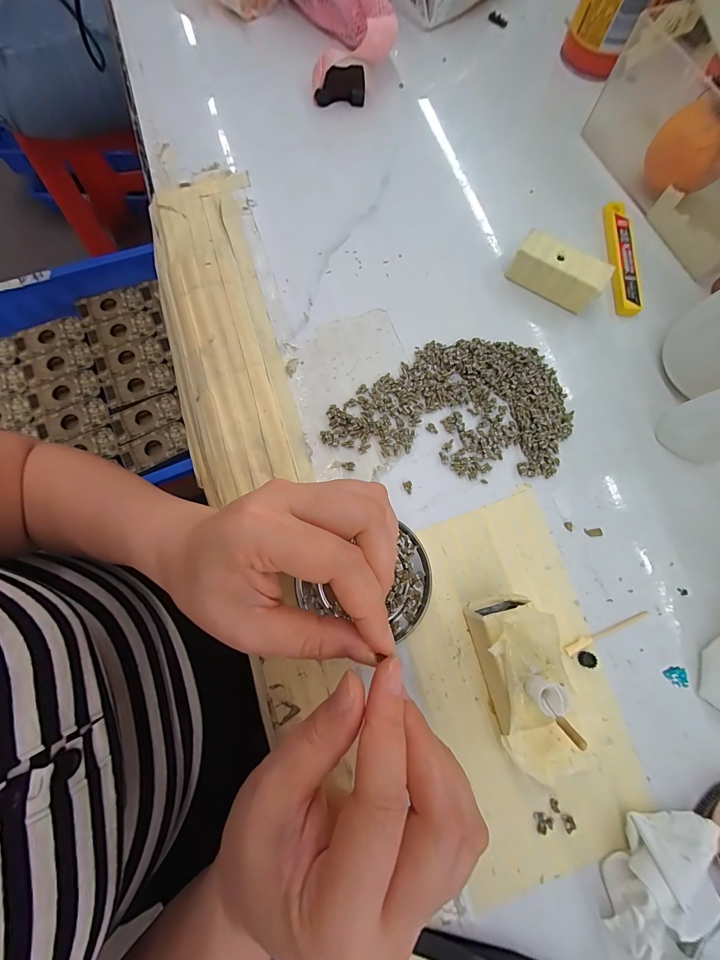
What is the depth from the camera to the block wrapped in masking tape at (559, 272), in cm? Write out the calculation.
Opposite edges: (517, 249), (602, 294)
True span across the view ≈ 7.1 cm
Span in the image = √((602 − 517)² + (294 − 249)²) = 96 px
Focal length ≈ 360 px
Distance = focal length × true span ÷ span in the image = 360 × 7.1 ÷ 96 = 26.6 cm
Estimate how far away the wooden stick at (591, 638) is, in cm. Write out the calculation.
Opposite edges: (565, 652), (646, 612)
True span across the view ≈ 5.5 cm
Span in the image = √((646 − 565)² + (652 − 612)²) = 90 px
Distance = focal length × true span ÷ span in the image = 360 × 5.5 ÷ 90 = 22.0 cm
